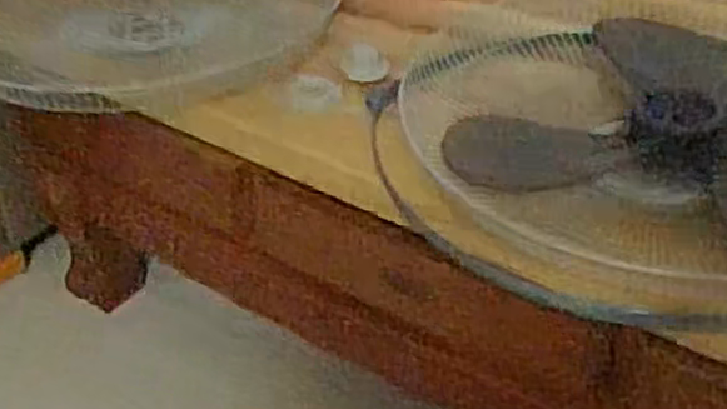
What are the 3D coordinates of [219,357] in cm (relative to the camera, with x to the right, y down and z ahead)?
(-23.3, 24.7, 148.6)

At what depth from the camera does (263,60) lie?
3.430 feet

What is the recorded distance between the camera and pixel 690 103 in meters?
0.764

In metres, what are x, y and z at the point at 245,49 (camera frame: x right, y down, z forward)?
(-0.136, -0.179, 1.058)

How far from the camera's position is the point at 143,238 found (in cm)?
139.2

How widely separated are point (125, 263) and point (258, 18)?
1.616ft

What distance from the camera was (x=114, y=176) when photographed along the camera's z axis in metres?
1.214

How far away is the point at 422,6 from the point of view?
1.049m

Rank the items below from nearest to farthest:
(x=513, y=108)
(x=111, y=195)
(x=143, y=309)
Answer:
(x=513, y=108) < (x=111, y=195) < (x=143, y=309)

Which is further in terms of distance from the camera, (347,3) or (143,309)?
(143,309)

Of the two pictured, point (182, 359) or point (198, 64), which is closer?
point (198, 64)

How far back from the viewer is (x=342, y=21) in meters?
1.004

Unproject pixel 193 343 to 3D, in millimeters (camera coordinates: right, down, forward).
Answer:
(-277, 226, 1494)

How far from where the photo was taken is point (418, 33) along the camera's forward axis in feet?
3.177

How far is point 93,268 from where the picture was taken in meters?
1.378

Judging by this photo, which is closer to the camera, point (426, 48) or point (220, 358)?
point (426, 48)

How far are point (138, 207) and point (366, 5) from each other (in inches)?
20.19

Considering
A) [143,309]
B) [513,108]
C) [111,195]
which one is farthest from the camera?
[143,309]

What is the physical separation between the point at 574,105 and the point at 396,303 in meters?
0.272

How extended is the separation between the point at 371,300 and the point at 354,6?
1.062ft

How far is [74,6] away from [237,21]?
193 millimetres

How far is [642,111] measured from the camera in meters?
0.763

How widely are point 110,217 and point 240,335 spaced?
0.981 feet
